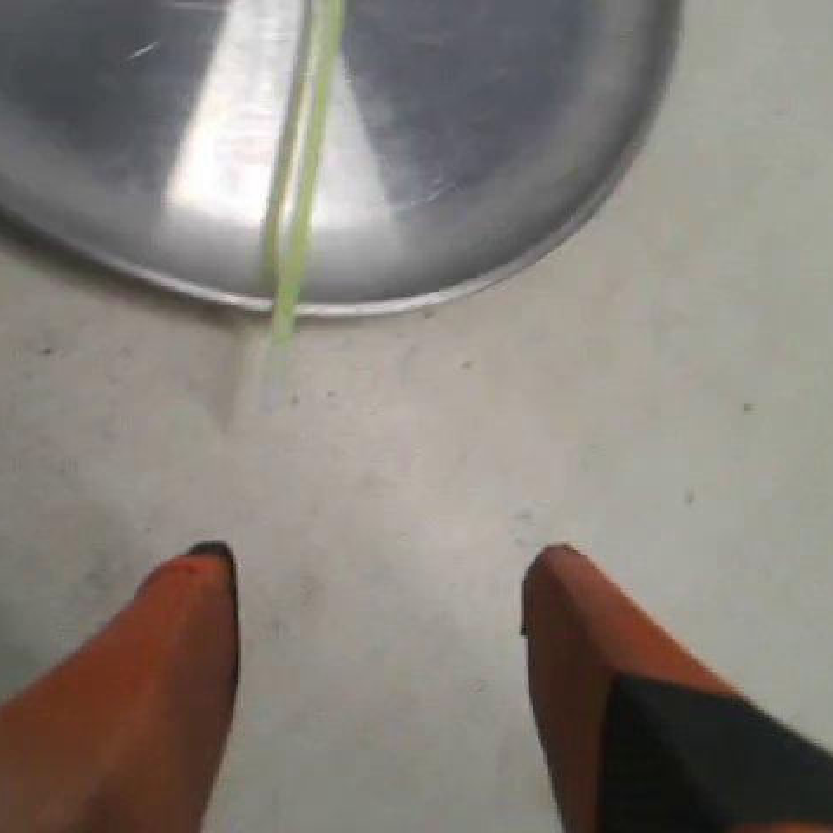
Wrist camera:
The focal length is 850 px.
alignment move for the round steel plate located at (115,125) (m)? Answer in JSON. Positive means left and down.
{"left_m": 0.066, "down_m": -0.056}

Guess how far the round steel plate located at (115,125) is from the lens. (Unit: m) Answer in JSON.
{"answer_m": 0.209}

